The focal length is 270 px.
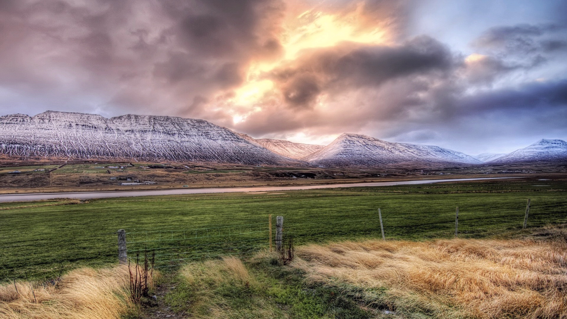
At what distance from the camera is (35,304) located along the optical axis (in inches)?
238

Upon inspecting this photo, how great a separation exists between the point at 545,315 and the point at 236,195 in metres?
52.1

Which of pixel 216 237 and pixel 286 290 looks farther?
pixel 216 237

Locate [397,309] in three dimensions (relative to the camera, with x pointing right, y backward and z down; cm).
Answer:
(249, -586, 327)

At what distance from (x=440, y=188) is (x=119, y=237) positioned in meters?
64.4

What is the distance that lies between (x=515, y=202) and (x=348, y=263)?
32691mm

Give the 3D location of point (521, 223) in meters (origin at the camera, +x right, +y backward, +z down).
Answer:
(16.07, -18.03, 4.31)

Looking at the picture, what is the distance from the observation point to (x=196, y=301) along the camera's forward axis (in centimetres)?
679

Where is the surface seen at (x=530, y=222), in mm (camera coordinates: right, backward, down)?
(16863, -18266, 4304)

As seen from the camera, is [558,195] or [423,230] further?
[558,195]

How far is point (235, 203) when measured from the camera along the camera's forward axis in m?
38.2

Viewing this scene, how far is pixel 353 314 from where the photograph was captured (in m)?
5.83

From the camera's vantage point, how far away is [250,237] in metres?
15.9

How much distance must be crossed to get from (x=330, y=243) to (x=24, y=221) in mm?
28832

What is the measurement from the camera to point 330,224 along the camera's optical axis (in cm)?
1998

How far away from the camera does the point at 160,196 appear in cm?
5303

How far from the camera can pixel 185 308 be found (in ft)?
21.5

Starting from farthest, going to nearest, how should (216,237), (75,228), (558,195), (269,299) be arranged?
(558,195) > (75,228) > (216,237) > (269,299)

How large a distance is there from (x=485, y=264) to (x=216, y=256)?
32.3ft

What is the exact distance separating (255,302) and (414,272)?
14.2 feet

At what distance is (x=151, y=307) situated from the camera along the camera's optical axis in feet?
22.0

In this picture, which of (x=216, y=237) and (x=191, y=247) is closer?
(x=191, y=247)

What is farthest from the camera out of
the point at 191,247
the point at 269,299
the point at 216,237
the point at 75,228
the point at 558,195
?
the point at 558,195
